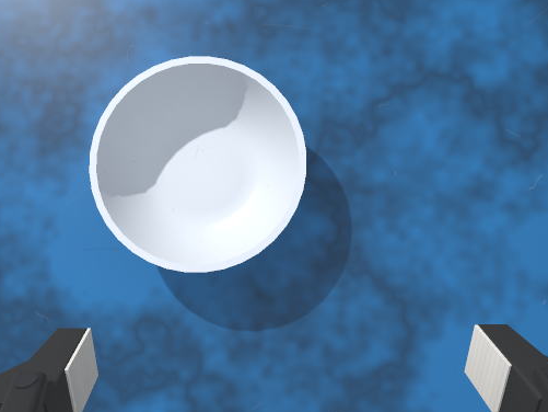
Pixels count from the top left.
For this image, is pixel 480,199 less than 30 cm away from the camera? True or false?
True
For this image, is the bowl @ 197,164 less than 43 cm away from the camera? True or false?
True
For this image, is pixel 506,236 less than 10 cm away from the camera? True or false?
False
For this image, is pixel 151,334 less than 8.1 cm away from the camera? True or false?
False
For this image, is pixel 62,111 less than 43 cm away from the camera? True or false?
True
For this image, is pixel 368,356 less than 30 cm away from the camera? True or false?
True
